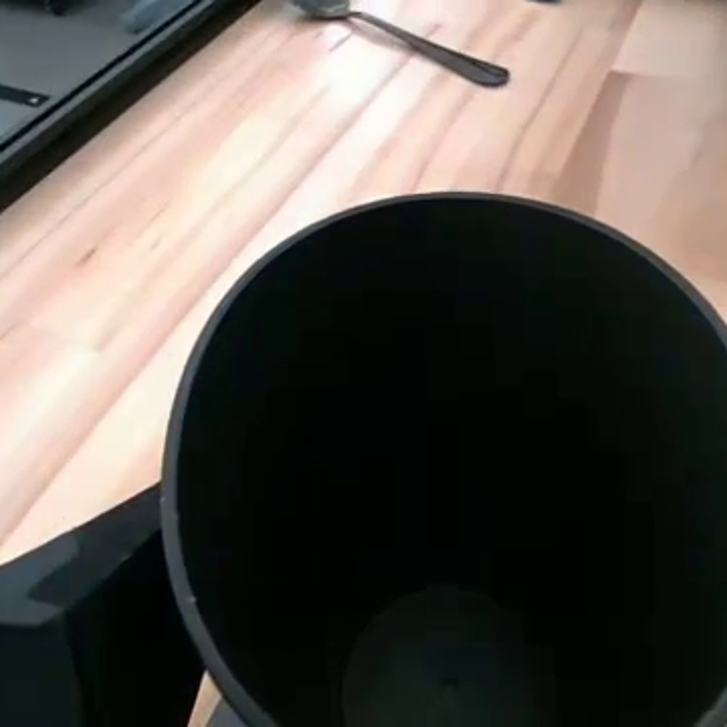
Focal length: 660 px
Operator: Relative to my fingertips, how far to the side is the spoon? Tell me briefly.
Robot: 29 mm to the right.
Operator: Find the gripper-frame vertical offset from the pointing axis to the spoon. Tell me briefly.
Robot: That's 92 mm up, gripper frame.
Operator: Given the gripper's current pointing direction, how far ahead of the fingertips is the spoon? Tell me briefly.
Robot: The spoon: 328 mm.
